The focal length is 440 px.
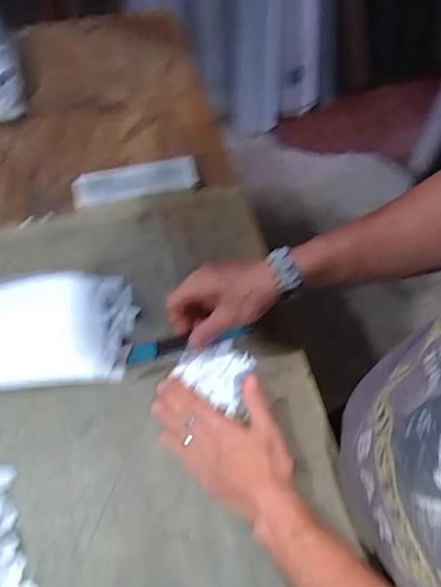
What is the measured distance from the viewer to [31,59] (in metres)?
0.823

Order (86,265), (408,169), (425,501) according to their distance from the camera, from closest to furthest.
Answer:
(425,501)
(86,265)
(408,169)

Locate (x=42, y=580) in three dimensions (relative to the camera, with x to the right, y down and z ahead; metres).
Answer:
(-0.176, 0.283, 0.402)

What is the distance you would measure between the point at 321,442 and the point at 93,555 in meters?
0.268

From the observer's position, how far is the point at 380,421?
35.3 centimetres

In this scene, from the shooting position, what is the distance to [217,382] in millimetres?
516

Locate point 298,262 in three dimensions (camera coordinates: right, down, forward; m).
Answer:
(0.075, -0.028, 0.439)

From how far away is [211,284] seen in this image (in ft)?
1.518

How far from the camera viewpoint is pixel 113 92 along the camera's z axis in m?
0.860

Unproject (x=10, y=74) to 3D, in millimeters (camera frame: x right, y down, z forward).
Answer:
(-348, -356, 788)

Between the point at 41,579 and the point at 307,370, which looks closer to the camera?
the point at 41,579

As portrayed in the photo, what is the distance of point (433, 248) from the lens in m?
0.428

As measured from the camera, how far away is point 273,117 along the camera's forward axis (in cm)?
223.6

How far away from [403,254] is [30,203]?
22.31 inches

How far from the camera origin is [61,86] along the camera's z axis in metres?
0.825

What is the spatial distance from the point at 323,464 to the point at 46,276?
0.402 meters

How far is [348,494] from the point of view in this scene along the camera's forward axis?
1.436 ft

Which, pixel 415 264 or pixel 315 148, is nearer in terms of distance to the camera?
pixel 415 264

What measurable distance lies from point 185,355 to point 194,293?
105 millimetres

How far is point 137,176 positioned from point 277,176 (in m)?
1.235

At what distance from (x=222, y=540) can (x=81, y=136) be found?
708 mm

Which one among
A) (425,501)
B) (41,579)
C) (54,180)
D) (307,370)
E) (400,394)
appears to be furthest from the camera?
(54,180)
